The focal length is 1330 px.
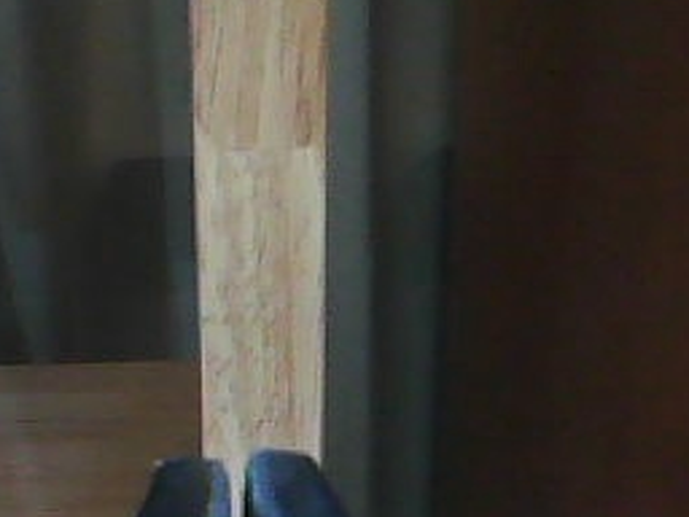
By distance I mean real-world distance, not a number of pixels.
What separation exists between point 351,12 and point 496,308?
161 mm

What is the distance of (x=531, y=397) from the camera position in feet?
1.990

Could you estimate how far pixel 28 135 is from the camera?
2.049 ft

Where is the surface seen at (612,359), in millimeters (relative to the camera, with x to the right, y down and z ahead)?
(98, 37, 504)

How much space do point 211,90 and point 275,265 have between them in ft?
0.104

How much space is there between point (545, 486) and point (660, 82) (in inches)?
8.54

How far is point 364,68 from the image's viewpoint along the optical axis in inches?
26.27

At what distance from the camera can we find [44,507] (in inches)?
18.29

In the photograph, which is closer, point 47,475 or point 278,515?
point 278,515

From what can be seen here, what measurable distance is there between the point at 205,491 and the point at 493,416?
0.582m

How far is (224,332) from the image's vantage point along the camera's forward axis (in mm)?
223

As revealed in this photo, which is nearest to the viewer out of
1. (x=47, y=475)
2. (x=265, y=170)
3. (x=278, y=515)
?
(x=278, y=515)

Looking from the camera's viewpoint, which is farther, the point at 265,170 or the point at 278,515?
the point at 265,170

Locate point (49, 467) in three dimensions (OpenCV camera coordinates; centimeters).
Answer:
(-11.0, 7.8, 49.1)

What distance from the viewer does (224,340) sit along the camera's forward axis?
8.80 inches

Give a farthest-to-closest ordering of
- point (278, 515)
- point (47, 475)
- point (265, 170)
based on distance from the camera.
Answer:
point (47, 475) > point (265, 170) > point (278, 515)

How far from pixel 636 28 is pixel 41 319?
33.2 cm

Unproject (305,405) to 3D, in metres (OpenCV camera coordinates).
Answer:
(-0.007, 0.025, 0.228)

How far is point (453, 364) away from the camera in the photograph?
73.1 centimetres

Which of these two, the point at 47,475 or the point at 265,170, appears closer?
the point at 265,170

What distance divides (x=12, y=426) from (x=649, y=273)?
0.247 metres

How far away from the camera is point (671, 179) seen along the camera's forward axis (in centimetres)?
44.8

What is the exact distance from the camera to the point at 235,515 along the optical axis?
0.367 ft
